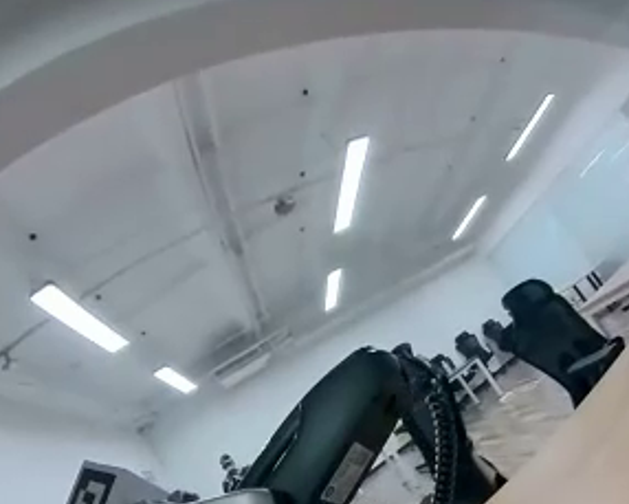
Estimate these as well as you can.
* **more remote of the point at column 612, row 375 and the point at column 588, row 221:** the point at column 588, row 221
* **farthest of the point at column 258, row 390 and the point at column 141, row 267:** the point at column 258, row 390
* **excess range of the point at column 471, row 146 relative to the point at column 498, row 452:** 2.71 m
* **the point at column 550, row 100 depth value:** 3.63 m
